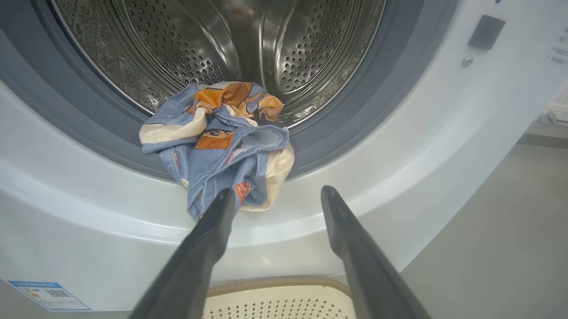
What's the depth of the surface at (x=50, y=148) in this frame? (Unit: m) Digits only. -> 0.168
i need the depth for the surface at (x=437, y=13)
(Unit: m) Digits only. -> 0.140
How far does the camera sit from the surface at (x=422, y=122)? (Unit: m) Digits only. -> 0.193
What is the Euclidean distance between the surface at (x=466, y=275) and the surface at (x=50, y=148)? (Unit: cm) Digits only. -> 71.0
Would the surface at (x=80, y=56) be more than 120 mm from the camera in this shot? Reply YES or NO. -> YES
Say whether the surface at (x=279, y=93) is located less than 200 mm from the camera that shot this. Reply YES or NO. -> NO
